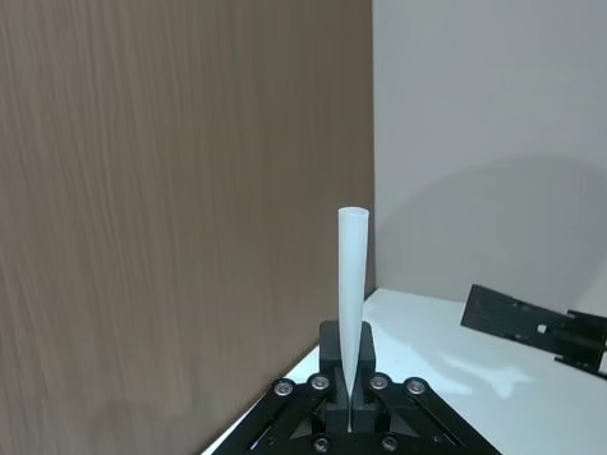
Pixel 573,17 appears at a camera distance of 23 in.
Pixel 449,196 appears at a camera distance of 29 in.
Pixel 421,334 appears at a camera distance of 28 in.
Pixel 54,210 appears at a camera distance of 13 in.
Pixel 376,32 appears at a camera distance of 28 in.
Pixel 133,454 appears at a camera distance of 17 in.
